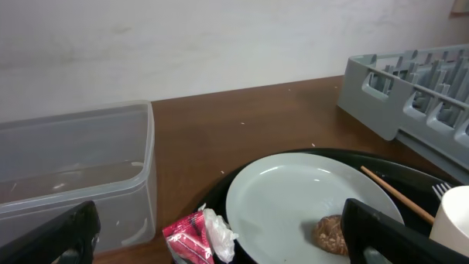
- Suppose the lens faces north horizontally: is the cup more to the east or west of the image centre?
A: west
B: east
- B: east
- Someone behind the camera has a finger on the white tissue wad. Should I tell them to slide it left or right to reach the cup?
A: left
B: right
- B: right
